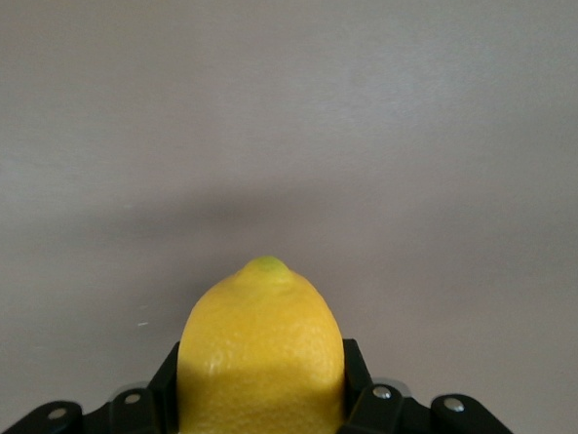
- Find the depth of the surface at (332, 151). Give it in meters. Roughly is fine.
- 0.28 m
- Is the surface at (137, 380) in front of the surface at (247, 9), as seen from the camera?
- no
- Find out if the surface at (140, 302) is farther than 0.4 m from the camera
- no
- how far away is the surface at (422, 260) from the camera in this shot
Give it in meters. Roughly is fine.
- 0.29 m
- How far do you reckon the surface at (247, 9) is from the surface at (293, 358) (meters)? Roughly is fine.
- 0.23 m
